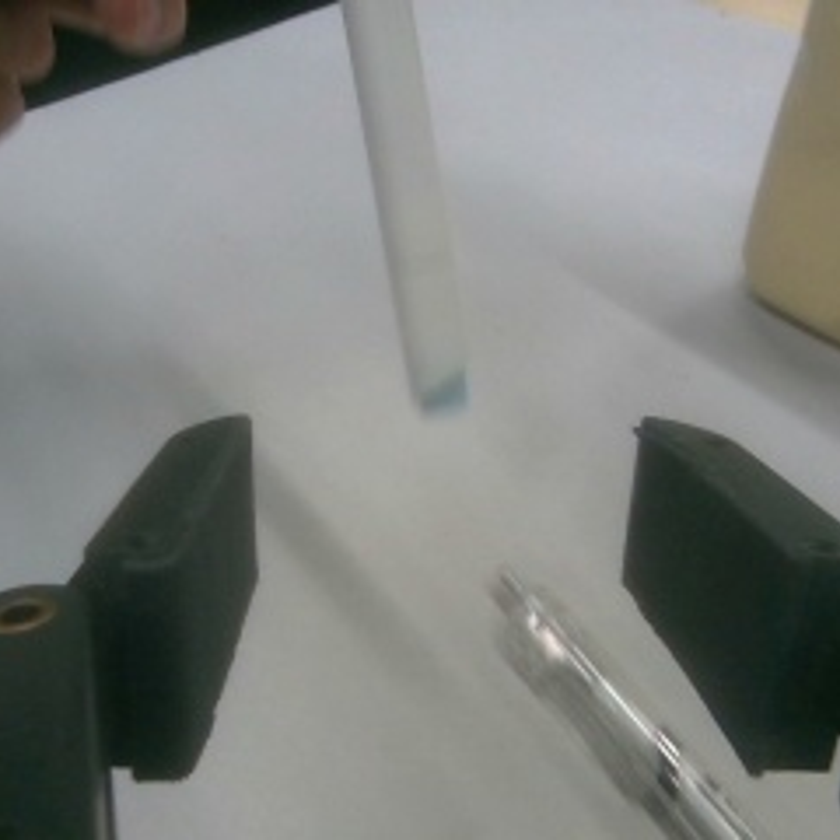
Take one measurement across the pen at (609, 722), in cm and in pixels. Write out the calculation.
Actual size: about 1.5 cm
Opposite edges: (585, 744), (632, 702)
Size in pixels = sqrt((632 - 585)^2 + (744 - 702)^2) = 63 px
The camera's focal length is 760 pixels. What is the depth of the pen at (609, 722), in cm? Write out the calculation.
Depth = focal length * actual size / size in pixels = 760 * 1.5 / 63 = 18.1 cm
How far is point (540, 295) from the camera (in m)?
0.282
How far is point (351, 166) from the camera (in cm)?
36.0
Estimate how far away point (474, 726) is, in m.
0.178
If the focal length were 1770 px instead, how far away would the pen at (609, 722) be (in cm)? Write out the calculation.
Depth = focal length * actual size / size in pixels = 1770 * 1.5 / 63 = 42.1 cm
